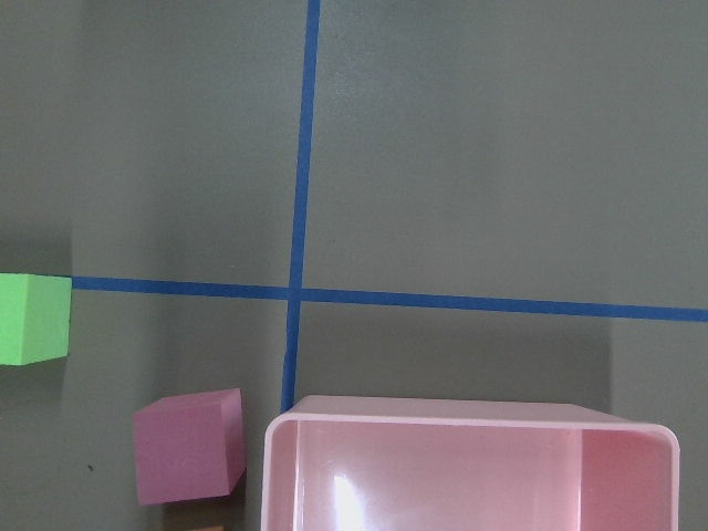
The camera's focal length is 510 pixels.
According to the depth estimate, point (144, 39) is 41.5 cm from the camera.
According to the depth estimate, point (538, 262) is 41.7 cm from the camera.
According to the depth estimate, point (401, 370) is 40.8 cm from the camera.
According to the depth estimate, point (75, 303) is 40.3 cm from the camera.
